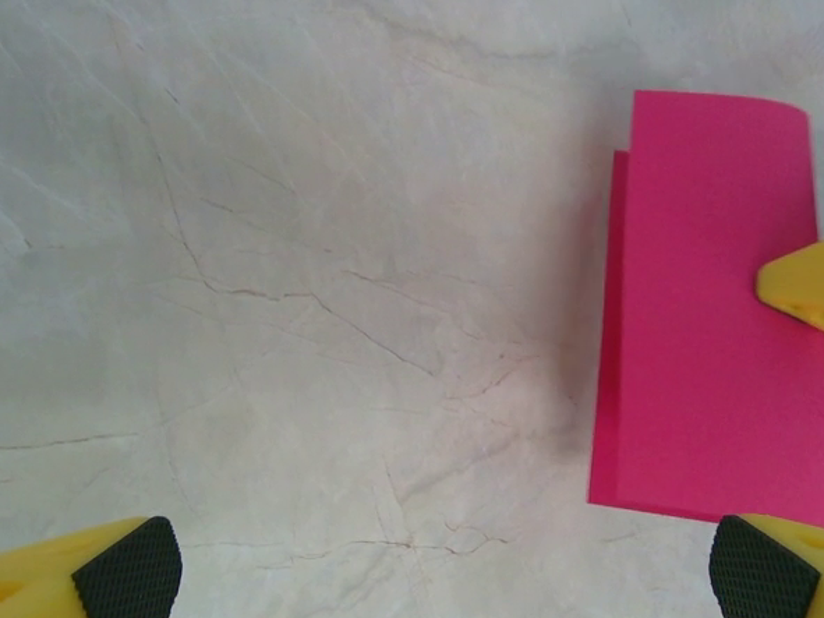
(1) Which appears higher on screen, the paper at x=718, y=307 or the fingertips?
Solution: The paper at x=718, y=307
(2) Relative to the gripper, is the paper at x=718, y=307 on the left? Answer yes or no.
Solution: No
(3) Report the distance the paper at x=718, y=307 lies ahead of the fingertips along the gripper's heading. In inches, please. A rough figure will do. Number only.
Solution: 5
